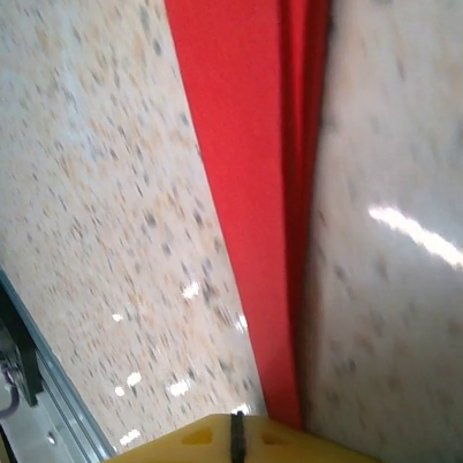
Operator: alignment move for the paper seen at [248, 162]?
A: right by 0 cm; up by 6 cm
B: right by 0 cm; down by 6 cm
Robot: A: right by 0 cm; up by 6 cm
